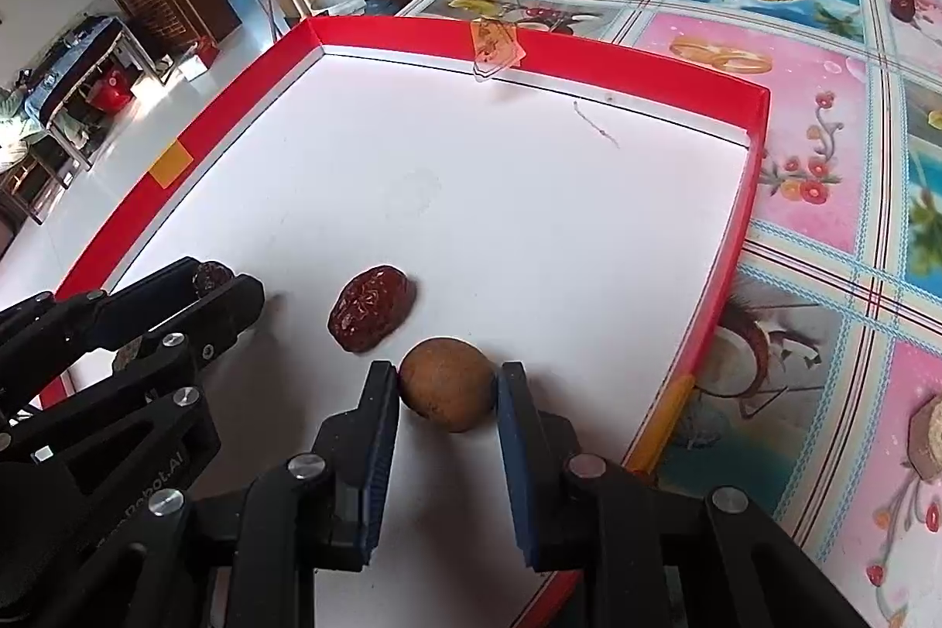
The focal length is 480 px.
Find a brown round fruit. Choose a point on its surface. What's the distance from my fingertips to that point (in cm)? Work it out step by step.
Where the fingertips would meet: at (450, 383), depth ≈ 12.9 cm
Brown round fruit: at (445, 376), depth ≈ 11.6 cm
Forward = object depth - fingertip depth = 11.6 - 12.9 = -1.3 cm
Right of the fingertips ≈ -0.1 cm
Down from the fingertips ≈ -0.6 cm
Distance = √(forward² + right² + down²) = √((-1.3)² + (-0.1)² + (-0.6)²) = 1.4 cm
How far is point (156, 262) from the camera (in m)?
0.22
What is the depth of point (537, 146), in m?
0.18
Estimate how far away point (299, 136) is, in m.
0.24
